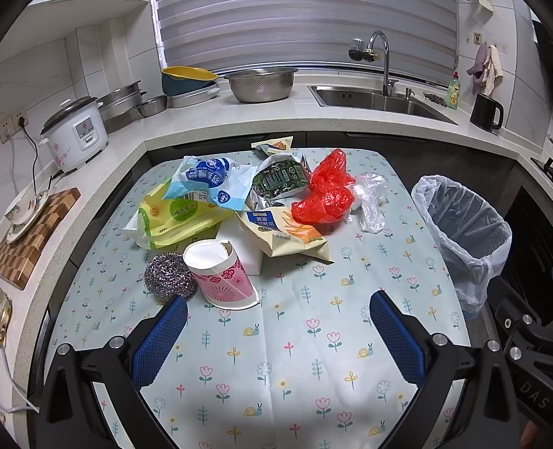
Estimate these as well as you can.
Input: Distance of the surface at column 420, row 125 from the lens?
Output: About 53.8 centimetres from the camera.
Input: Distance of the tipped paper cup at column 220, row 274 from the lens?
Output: About 22.0 centimetres from the camera.
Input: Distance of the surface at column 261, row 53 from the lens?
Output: About 87.4 centimetres from the camera.
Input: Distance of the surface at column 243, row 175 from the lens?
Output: About 30.2 centimetres from the camera.
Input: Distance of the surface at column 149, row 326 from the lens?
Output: About 7.7 centimetres from the camera.
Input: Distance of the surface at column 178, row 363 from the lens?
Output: About 21.1 centimetres from the camera.
